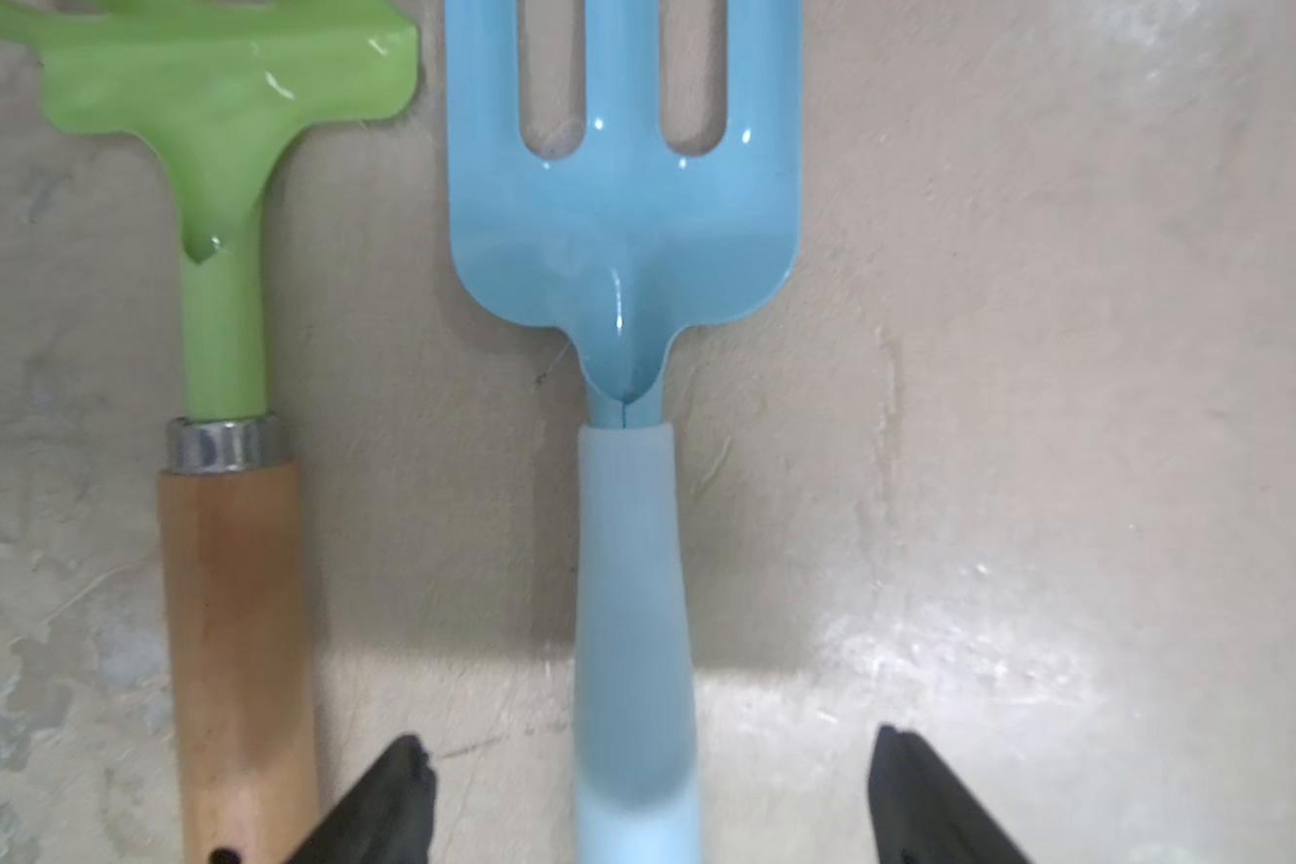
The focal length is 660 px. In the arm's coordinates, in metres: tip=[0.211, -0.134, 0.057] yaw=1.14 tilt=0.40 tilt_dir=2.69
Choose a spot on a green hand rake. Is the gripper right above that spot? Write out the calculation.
Green hand rake: at (225, 90)
Going straight down, the gripper lands at: (660, 705)
Offset right in the image ~ -0.077 m
Offset up in the image ~ 0.100 m
Image right, in the arm's axes = (cos(yaw), sin(yaw)) = (cos(1.14), sin(1.14)) = (0.418, 0.909)
Image up, in the arm's axes = (-sin(yaw), cos(yaw)) = (-0.909, 0.418)
Move = offset right * image right + offset up * image up = -0.077 * (0.418, 0.909) + 0.100 * (-0.909, 0.418) = (-0.123, -0.028) m
Target = tip + move = (0.211, -0.134) + (-0.123, -0.028) = (0.088, -0.162) m
Length of the move = sqrt((-0.123)**2 + (-0.028)**2) = 0.126 m
Lined up (within 0.02 m)? 0.126 >= 0.02, so no
